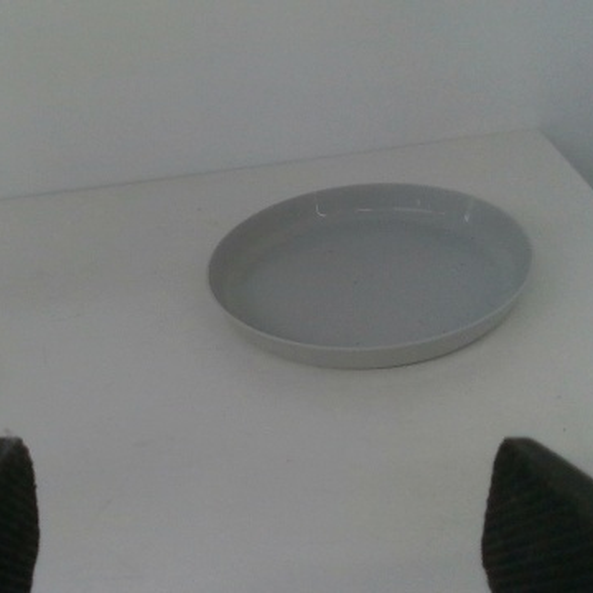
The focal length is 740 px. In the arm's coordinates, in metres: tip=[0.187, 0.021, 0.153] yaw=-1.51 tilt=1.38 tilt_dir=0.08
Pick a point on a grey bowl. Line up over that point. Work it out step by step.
Grey bowl: pixel (369, 270)
Where the gripper would land: below the picture
Error right in the picture: about 0.066 m
Error up in the picture: about 0.309 m
Picture right, in the arm's axes = (cos(yaw), sin(yaw)) = (cos(-1.51), sin(-1.51)) = (0.061, -0.998)
Picture up, in the arm's axes = (-sin(yaw), cos(yaw)) = (0.998, 0.061)
Move = error right * picture right + error up * picture up = 0.066 * (0.061, -0.998) + 0.309 * (0.998, 0.061) = (0.312, -0.047) m
Goal = tip + move = (0.187, 0.021) + (0.312, -0.047) = (0.499, -0.026) m
Distance to move = sqrt(0.312^2 + (-0.047)^2) = 0.316 m
Already lined up (within 0.02 m)? 0.316 >= 0.02, so no
